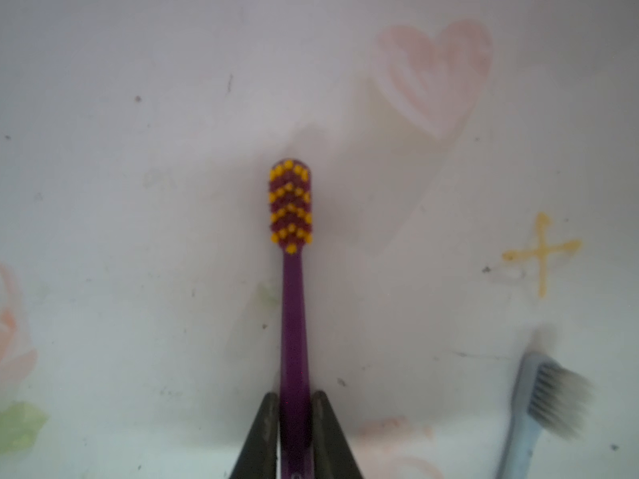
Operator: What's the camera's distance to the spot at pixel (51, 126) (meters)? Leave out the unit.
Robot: 0.08
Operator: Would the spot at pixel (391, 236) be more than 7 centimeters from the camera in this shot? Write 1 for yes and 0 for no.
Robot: 1
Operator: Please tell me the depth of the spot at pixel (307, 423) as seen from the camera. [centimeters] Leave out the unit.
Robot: 9
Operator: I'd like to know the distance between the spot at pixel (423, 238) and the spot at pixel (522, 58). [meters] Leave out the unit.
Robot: 0.06
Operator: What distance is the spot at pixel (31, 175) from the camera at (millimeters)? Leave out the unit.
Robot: 81
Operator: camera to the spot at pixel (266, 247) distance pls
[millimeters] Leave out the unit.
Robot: 91
